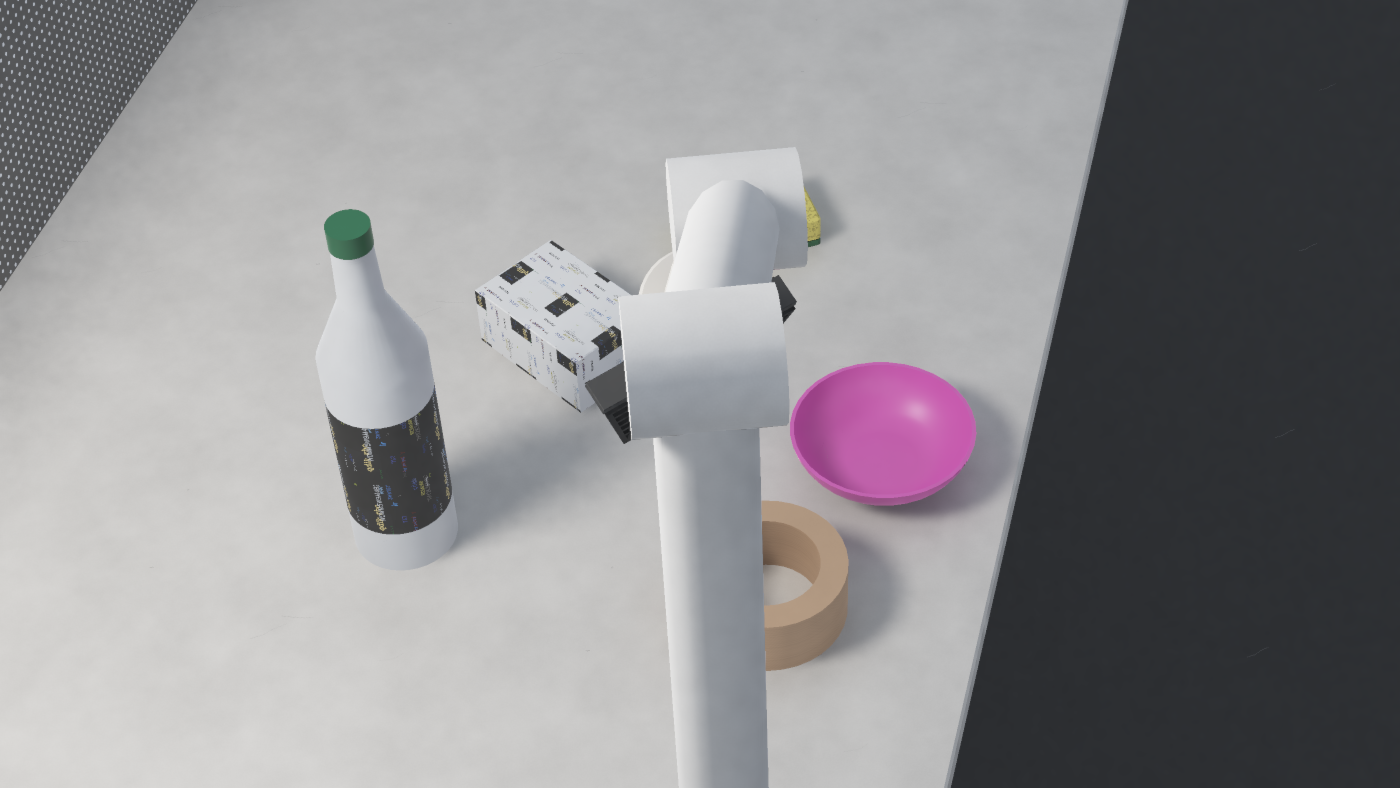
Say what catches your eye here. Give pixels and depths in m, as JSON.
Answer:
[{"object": "bottle", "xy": [382, 410], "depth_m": 1.560}]

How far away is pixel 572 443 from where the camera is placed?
176.0cm

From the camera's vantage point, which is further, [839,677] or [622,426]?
[839,677]

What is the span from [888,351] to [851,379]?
72 millimetres

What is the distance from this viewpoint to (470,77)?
81.66 inches

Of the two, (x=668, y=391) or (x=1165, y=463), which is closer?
(x=668, y=391)

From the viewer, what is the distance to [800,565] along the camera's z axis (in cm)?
165.7

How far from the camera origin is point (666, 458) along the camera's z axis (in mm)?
946

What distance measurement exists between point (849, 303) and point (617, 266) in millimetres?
194

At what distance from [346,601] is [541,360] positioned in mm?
249

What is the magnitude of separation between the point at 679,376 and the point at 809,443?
0.837 m

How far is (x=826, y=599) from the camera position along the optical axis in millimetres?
1586

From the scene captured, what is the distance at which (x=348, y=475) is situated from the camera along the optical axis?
162.1 centimetres

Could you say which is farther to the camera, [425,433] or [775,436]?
[775,436]

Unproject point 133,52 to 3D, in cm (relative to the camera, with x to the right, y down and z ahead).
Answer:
(-50.2, -30.3, 206.1)

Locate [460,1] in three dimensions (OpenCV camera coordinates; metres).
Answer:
(-0.222, -0.364, 2.153)

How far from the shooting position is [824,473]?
67.55 inches

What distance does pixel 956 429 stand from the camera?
1728 millimetres
